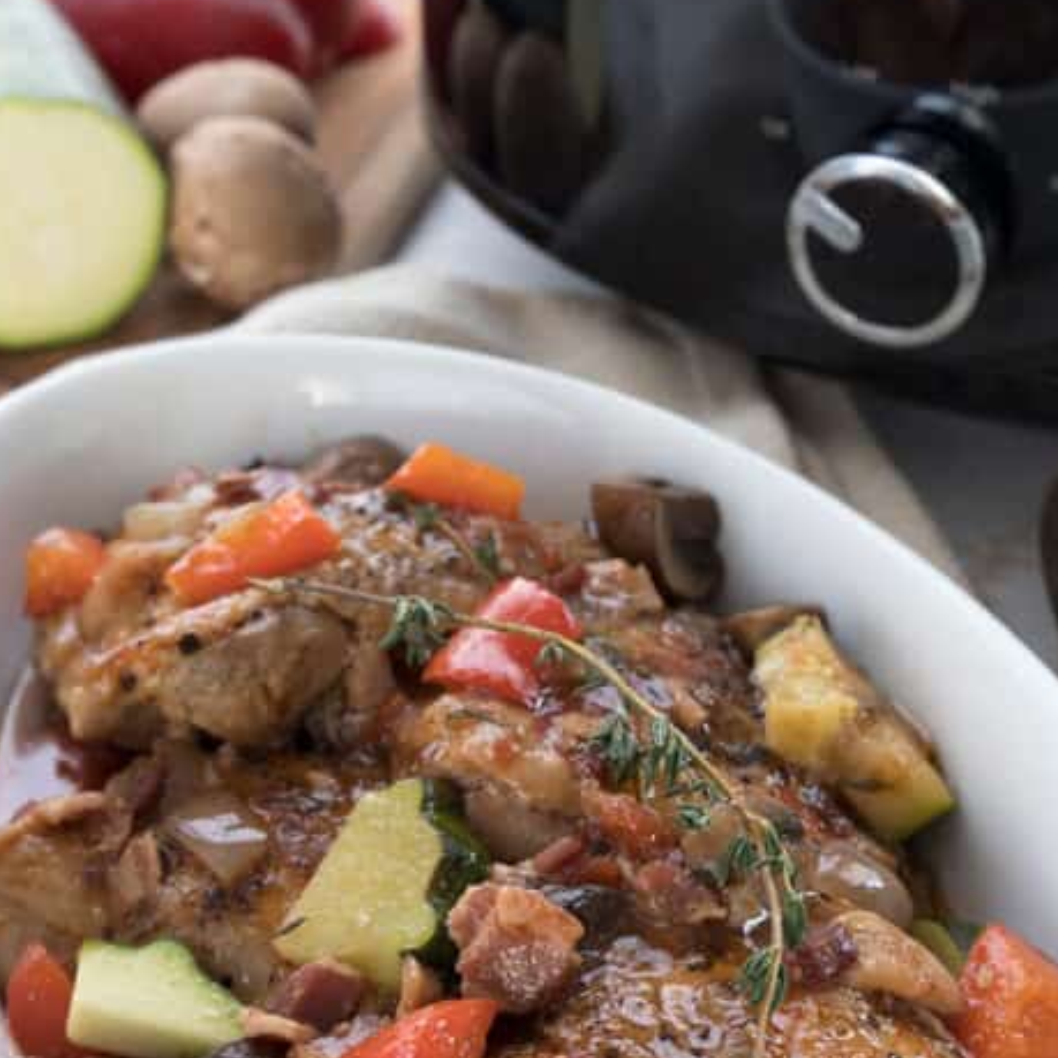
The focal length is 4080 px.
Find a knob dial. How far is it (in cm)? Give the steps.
Location: (895, 238)
Opposite edges: (828, 323), (969, 148)
Size in the image = √((969 − 828)² + (323 − 148)²) = 225 px
True size ≈ 4.1 cm
Depth = focal length × true size / size in the image = 4080 × 4.1 / 225 = 74.3 cm
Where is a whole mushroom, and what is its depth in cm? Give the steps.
Location: (250, 208)
Opposite edges: (215, 116), (280, 289)
Size in the image = √((280 − 215)² + (289 − 116)²) = 185 px
True size ≈ 4.0 cm
Depth = focal length × true size / size in the image = 4080 × 4.0 / 185 = 88.2 cm
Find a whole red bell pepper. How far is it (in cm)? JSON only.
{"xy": [167, 5], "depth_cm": 97.0}
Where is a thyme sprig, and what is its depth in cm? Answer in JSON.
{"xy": [697, 800], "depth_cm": 63.6}
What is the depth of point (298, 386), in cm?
73.4
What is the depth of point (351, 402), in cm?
73.4
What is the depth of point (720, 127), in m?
0.771
